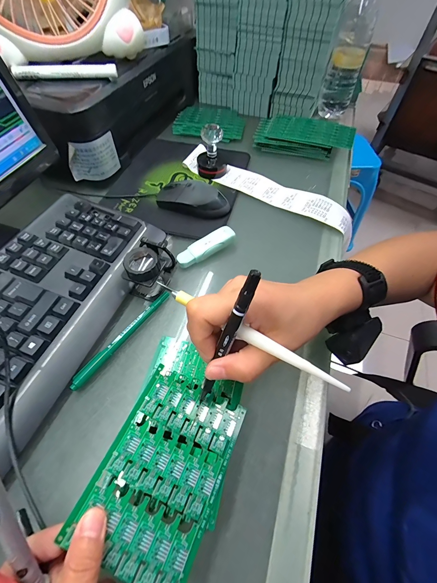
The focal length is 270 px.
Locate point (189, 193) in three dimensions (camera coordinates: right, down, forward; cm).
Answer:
(-4.3, -14.6, 39.9)

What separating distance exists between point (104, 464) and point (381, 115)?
1.694 metres

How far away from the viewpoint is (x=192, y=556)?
18.2 cm

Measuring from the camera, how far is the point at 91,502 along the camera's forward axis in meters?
0.183

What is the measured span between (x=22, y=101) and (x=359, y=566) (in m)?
0.622

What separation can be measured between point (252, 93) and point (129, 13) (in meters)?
0.274

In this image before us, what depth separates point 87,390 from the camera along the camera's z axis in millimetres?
271

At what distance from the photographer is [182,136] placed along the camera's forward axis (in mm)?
558

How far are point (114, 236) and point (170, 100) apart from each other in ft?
1.285

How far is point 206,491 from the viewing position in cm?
20.1

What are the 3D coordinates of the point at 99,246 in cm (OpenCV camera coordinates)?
(-15.1, -5.7, 33.9)

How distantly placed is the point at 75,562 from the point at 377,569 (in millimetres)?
235

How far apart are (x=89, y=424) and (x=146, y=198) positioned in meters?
0.338

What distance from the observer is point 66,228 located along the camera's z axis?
0.348 metres

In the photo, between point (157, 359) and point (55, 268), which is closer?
point (157, 359)

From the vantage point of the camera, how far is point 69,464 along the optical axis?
23.6 cm

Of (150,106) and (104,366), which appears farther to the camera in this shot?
(150,106)

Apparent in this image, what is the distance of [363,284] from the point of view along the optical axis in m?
0.246

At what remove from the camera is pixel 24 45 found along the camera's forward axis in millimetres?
382

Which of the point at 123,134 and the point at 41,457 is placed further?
the point at 123,134

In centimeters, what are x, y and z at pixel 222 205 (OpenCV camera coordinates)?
(0.6, -13.1, 40.8)

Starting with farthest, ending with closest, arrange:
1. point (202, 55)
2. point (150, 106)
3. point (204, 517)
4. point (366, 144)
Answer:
point (366, 144), point (202, 55), point (150, 106), point (204, 517)

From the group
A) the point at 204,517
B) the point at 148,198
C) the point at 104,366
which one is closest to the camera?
the point at 204,517
